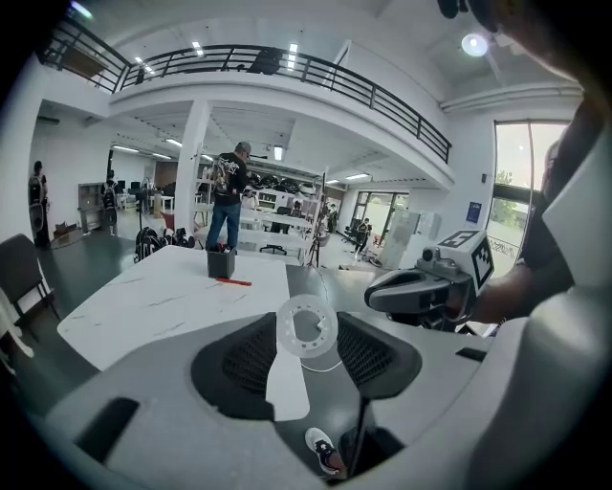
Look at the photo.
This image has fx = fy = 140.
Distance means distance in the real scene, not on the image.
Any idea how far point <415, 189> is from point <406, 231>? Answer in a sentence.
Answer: In the real scene, point <415, 189> and point <406, 231> are separated by 1.49 m, point to point.
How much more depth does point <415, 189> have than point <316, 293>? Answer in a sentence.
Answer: The camera's distance to point <415, 189> is greater than its distance to point <316, 293> by 1.89 m.
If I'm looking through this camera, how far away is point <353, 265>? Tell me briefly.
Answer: The depth of point <353, 265> is 3.78 m.
